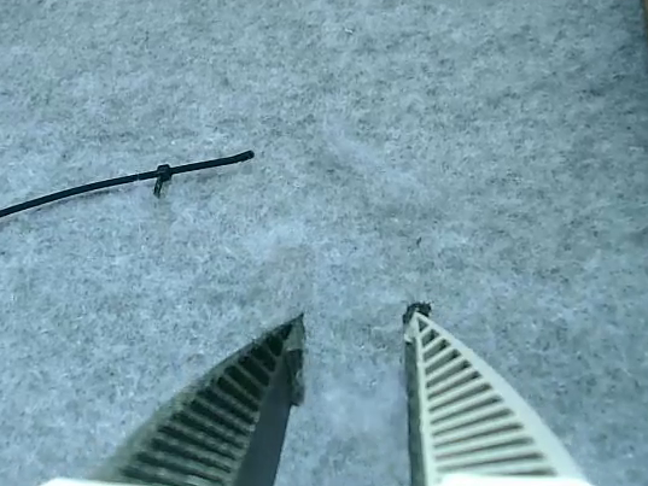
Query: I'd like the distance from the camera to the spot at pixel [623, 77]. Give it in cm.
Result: About 17.8 centimetres.
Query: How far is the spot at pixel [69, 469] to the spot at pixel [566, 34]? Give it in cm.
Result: About 21.5 centimetres.
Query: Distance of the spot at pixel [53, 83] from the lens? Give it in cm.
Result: About 23.1 centimetres.
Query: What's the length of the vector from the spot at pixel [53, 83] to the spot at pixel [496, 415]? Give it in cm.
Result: About 22.0 centimetres.
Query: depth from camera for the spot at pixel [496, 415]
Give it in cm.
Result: About 9.8 centimetres.
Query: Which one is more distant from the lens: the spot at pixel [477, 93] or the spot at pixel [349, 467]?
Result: The spot at pixel [477, 93].
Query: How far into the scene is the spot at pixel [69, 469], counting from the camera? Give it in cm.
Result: About 16.6 centimetres.
